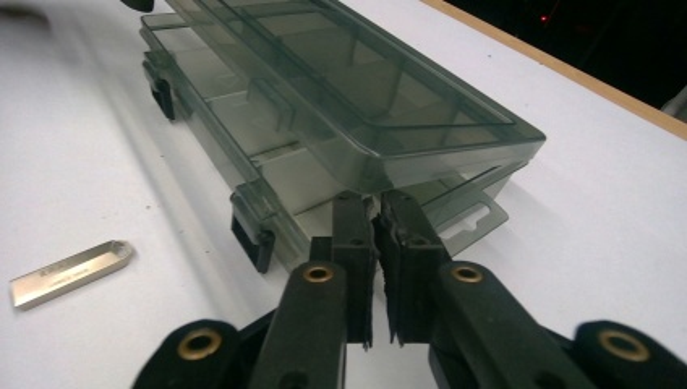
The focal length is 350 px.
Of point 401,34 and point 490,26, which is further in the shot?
point 490,26

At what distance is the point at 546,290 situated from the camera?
16.8cm

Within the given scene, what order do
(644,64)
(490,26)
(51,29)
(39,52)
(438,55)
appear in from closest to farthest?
(39,52), (51,29), (438,55), (490,26), (644,64)

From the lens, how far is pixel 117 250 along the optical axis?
145 mm

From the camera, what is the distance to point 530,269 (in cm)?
17.5

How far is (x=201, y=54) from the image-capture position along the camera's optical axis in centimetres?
20.0

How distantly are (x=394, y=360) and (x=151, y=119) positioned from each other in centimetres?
18.8

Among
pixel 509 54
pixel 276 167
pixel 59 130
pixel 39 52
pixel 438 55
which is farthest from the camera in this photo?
pixel 509 54

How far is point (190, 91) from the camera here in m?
0.17

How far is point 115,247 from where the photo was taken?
0.477 feet

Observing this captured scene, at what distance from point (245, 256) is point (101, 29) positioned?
9.59 inches

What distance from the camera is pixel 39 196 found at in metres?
0.16

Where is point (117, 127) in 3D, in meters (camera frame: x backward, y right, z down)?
(-0.200, -0.128, -0.038)

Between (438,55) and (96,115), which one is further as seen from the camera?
(438,55)

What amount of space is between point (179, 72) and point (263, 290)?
0.12 m

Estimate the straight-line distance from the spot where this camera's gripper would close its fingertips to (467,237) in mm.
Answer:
38

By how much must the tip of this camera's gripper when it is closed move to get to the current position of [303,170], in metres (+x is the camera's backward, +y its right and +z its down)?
(-0.045, -0.026, -0.017)

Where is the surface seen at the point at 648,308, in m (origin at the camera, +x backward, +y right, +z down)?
(-0.169, 0.148, 0.055)

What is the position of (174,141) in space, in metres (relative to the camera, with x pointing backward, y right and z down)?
(-0.199, -0.095, -0.030)

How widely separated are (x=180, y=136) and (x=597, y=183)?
0.872 feet

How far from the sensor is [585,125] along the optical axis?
0.29 meters

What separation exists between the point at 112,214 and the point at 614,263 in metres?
0.25

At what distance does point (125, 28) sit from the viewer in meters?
0.28

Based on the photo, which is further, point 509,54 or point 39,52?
point 509,54

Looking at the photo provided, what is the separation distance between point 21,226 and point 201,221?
7.2 centimetres

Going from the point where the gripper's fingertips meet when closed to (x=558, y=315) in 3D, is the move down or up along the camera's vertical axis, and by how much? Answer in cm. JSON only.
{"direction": "down", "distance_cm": 4.9}

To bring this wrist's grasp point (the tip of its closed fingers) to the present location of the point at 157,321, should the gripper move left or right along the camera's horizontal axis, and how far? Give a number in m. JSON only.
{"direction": "left", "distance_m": 0.078}
